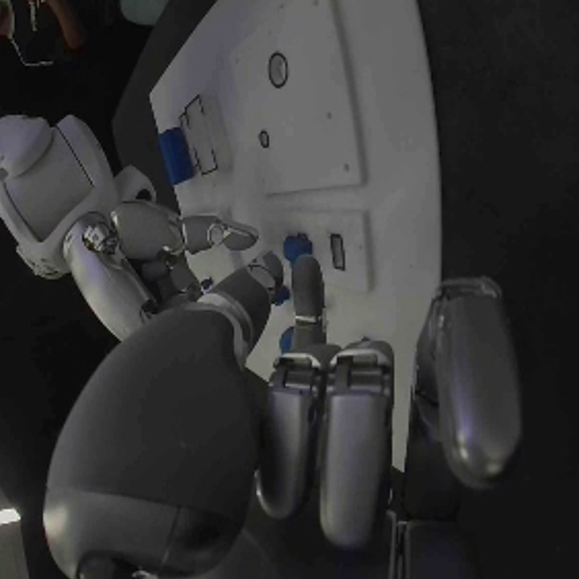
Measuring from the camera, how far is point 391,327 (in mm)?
211

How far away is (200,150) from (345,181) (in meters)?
0.184

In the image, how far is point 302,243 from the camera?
0.230 meters

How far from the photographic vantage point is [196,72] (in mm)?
270

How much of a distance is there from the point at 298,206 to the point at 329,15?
12.4 centimetres

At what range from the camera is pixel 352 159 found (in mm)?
179

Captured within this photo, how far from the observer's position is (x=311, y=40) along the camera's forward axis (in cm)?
16.4

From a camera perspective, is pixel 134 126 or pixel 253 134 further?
pixel 134 126

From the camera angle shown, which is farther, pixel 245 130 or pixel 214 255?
pixel 214 255

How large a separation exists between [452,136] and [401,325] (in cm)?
11.0

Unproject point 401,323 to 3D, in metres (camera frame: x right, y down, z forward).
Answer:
(0.084, 0.019, 0.203)

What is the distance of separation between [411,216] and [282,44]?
13.2 centimetres

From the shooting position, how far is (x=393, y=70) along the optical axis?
0.146 meters

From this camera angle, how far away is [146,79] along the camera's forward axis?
363 mm

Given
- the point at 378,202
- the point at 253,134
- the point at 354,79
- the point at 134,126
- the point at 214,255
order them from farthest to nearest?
the point at 134,126
the point at 214,255
the point at 253,134
the point at 378,202
the point at 354,79

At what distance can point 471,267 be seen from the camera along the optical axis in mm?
160

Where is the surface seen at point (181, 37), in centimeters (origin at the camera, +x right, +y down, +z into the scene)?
(-11.9, -24.4, 27.2)

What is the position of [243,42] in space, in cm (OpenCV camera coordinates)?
(-3.3, -16.6, 20.2)

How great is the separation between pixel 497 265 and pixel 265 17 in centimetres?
21.5

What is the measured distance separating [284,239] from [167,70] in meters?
0.250

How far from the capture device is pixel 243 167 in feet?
0.896

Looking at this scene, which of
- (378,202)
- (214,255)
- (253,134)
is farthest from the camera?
(214,255)
